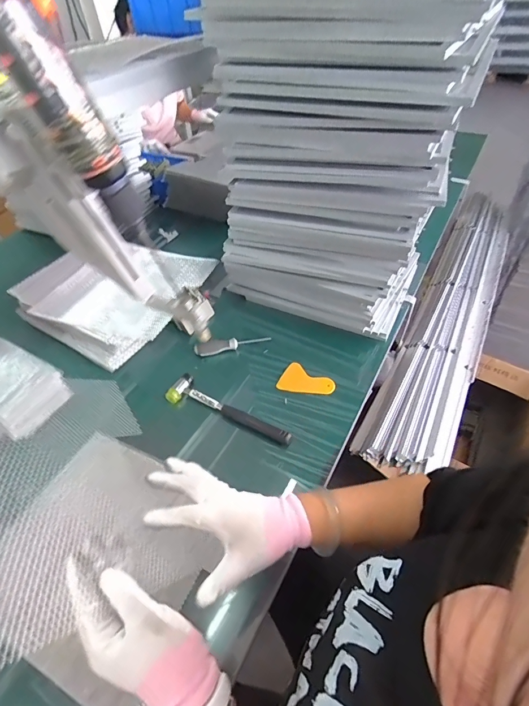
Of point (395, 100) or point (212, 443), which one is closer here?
point (395, 100)

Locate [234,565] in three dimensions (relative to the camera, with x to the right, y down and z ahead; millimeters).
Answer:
(-31, 218, 377)

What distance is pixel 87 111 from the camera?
227 mm

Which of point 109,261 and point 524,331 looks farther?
point 524,331

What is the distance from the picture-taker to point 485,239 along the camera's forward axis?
1.217 m

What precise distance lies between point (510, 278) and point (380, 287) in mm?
1025

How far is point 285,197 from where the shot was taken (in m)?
0.627

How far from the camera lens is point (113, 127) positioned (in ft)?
3.257

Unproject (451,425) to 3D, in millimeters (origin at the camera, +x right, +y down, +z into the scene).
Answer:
(472, 182, 926)

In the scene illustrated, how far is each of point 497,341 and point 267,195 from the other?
4.328 ft

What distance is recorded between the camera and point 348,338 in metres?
0.789

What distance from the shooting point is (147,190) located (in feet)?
3.771

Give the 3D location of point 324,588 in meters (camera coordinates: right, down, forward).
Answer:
(0.107, 0.423, 0.660)

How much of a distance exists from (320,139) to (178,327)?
1.506 ft

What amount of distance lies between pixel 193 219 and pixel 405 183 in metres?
0.876

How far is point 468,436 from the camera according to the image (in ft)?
3.766

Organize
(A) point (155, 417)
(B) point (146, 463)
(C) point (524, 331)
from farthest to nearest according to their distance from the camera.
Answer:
(C) point (524, 331) → (A) point (155, 417) → (B) point (146, 463)

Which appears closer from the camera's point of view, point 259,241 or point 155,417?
point 259,241

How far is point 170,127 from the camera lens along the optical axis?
1730 mm

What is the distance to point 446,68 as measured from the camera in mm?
418

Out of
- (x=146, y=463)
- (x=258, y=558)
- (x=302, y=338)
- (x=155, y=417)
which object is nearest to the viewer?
(x=258, y=558)

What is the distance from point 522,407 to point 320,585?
2.741 feet

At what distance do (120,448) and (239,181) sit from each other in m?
0.495
